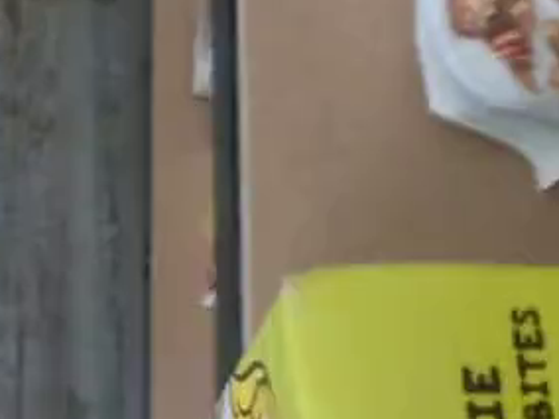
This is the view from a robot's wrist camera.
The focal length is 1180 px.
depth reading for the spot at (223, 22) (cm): 34.6
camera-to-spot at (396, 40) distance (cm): 31.1
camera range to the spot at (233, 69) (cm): 32.0
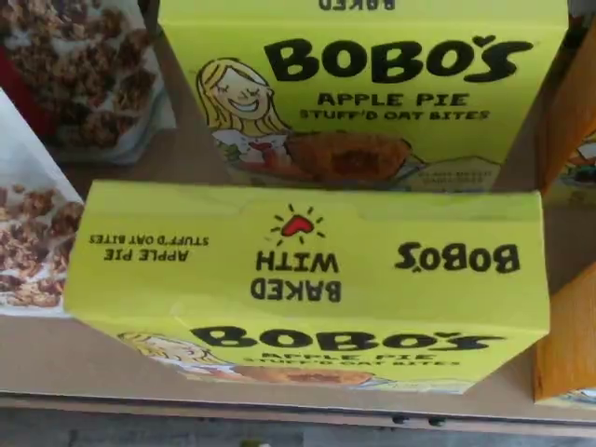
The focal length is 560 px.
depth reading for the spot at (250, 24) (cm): 21.7
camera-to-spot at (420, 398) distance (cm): 30.9
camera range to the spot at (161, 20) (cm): 22.0
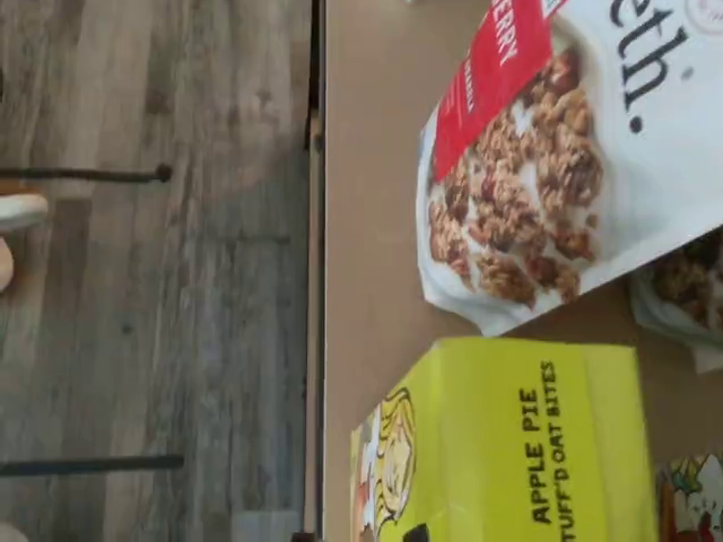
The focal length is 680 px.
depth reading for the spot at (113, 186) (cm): 113.2
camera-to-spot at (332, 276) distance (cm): 32.3
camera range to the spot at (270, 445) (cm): 100.6
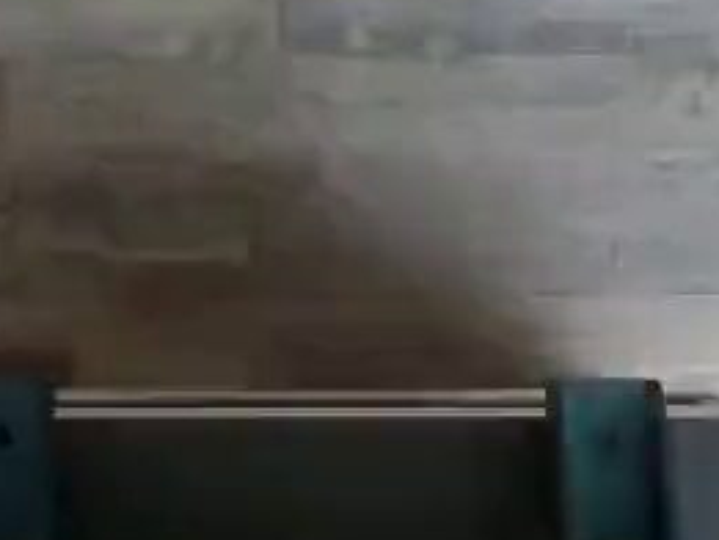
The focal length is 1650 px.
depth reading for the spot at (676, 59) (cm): 102.5
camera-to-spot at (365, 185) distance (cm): 101.2
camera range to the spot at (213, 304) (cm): 100.8
